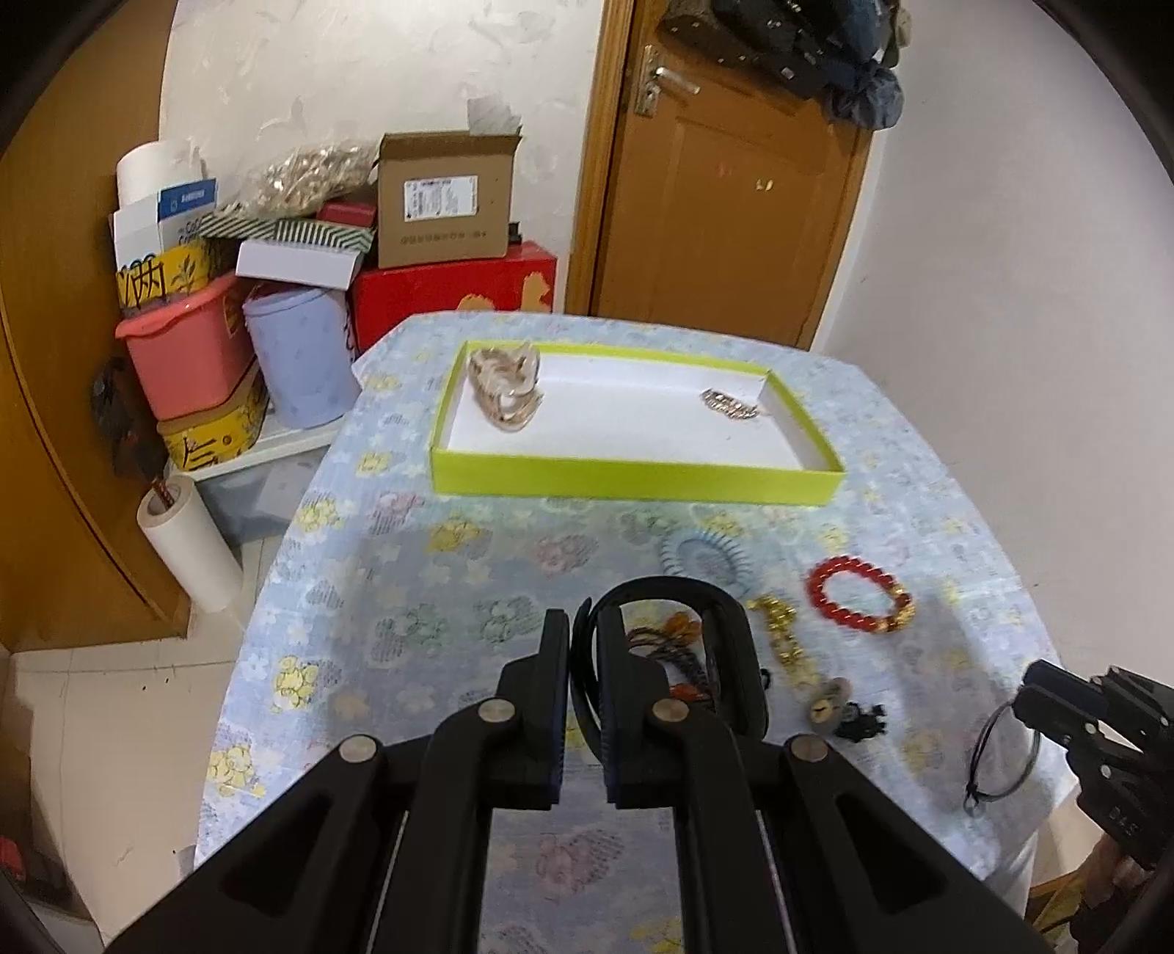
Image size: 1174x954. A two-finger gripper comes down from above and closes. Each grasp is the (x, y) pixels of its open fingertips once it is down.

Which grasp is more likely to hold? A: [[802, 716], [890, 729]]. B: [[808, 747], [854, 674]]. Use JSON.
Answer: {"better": "B", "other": "slips"}

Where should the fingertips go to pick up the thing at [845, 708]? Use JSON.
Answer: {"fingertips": [[803, 758], [859, 668]]}

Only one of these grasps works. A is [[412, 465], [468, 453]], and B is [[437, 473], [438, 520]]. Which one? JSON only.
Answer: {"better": "A", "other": "finger_hits_object"}

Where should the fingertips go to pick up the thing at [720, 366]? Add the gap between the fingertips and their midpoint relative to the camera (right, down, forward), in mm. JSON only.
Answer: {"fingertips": [[464, 414], [559, 390]], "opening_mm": 76, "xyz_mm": [-48, -73, 315]}

